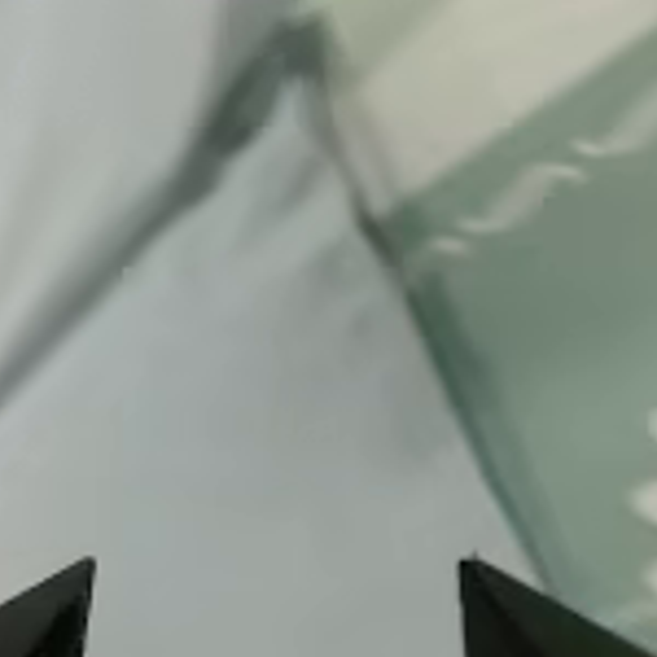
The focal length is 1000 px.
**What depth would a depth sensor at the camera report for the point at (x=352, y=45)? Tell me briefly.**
11.7 in from the camera.

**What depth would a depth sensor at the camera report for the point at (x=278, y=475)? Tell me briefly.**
13.1 in from the camera.

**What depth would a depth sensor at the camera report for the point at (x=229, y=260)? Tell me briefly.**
13.3 in from the camera.

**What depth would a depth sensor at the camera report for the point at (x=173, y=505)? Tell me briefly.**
14.5 in from the camera.

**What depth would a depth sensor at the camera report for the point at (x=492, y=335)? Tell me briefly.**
10.9 in from the camera.

